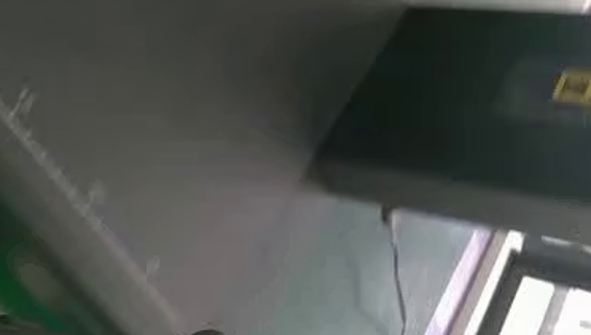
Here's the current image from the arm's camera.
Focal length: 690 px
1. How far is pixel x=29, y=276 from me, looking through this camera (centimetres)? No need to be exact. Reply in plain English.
The estimated depth of pixel x=29, y=276 from the camera is 25 centimetres.
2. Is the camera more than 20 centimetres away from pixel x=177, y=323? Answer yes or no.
yes
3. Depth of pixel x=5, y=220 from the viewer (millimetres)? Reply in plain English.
The distance from the camera to pixel x=5, y=220 is 227 millimetres.
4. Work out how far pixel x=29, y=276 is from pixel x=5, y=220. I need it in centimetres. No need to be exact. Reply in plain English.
Between pixel x=29, y=276 and pixel x=5, y=220, the distance is 3 centimetres.
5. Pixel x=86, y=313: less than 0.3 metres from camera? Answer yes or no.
yes
